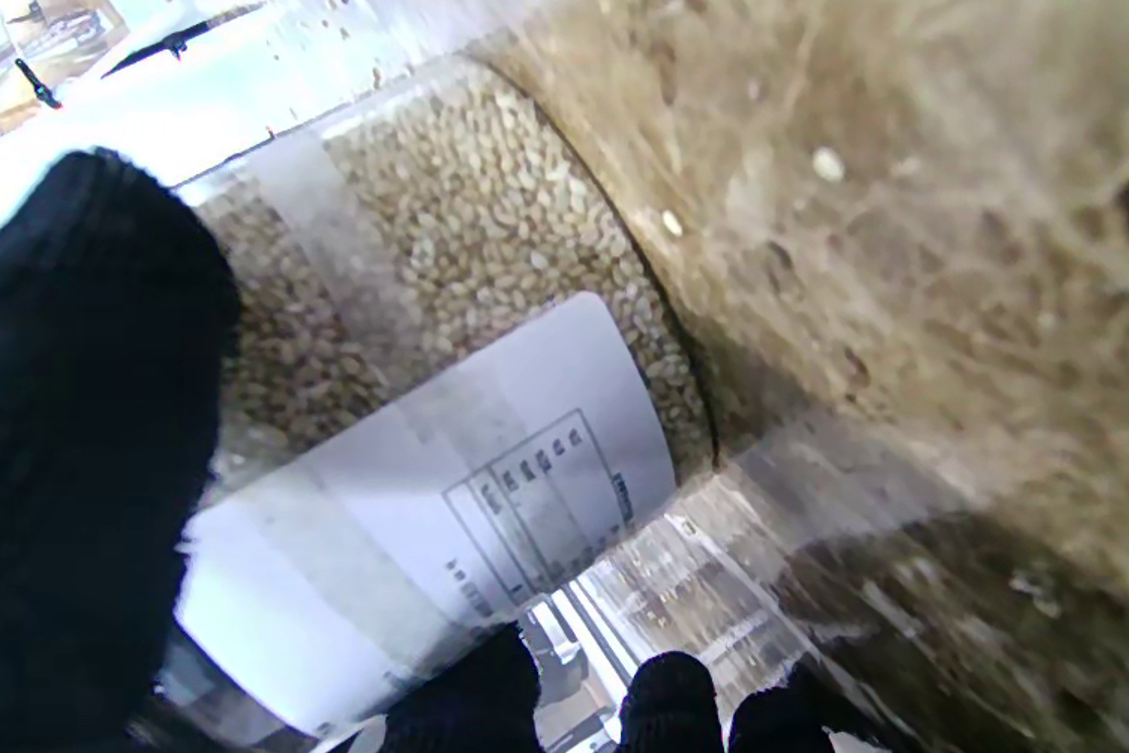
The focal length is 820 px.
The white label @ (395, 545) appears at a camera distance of 96 mm.
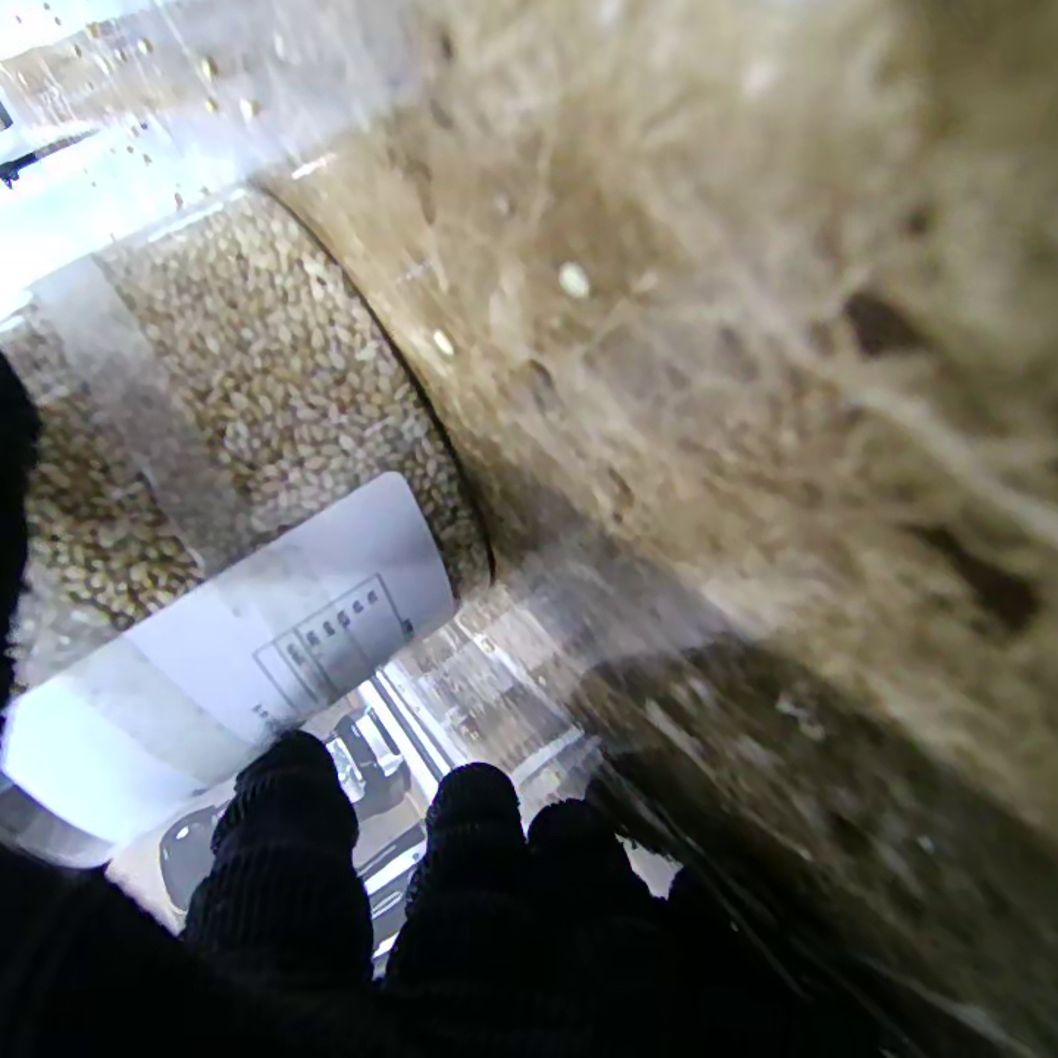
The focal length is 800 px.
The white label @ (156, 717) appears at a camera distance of 99 mm.
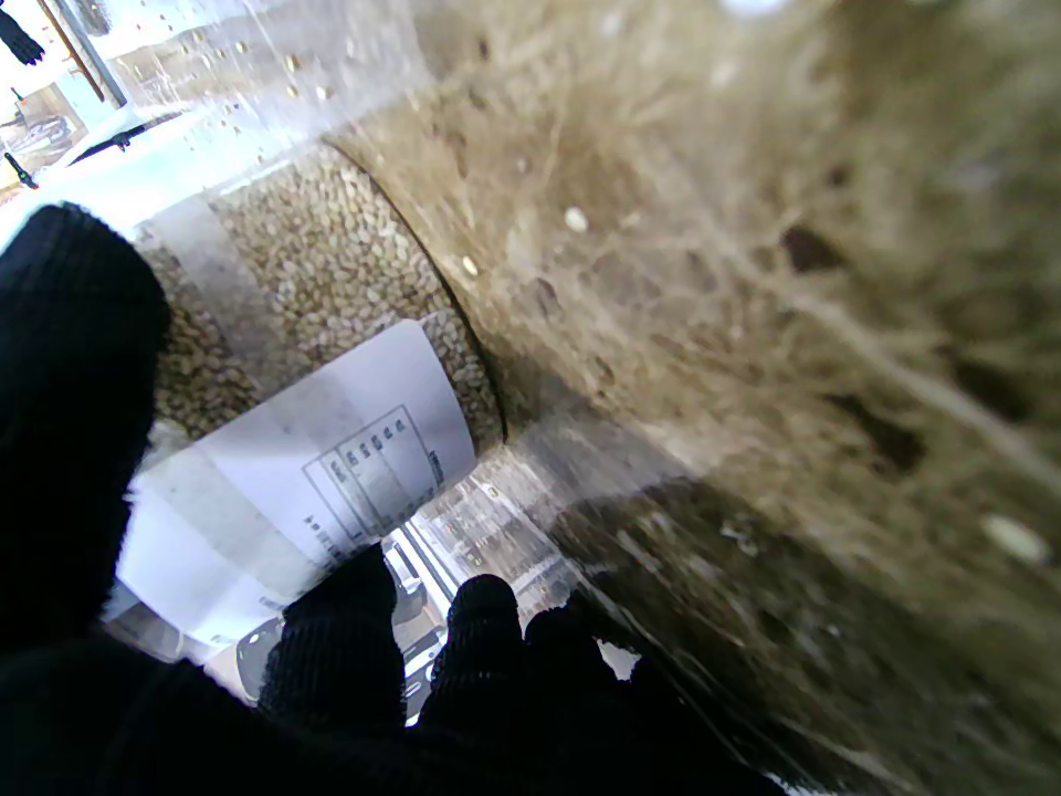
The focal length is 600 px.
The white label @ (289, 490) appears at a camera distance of 95 mm.
